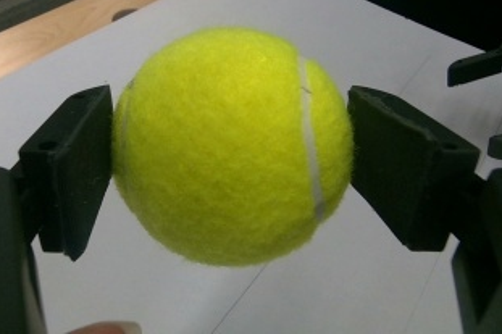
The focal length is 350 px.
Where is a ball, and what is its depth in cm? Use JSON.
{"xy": [231, 144], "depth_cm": 6.6}
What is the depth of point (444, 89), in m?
0.386
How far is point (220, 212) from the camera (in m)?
0.069
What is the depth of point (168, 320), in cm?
21.9
